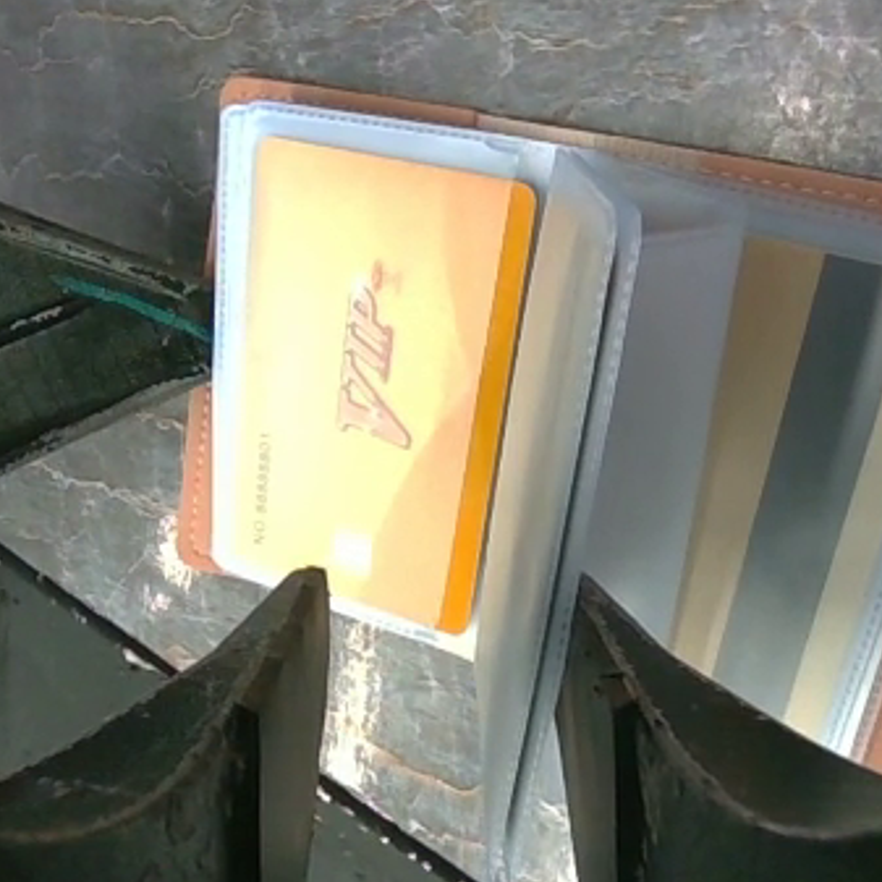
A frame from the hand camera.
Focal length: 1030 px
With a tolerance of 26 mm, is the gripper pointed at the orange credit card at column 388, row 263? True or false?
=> true
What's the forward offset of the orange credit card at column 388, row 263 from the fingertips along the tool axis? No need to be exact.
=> 6 cm
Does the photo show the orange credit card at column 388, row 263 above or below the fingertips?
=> above
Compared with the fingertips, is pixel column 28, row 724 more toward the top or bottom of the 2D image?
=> bottom
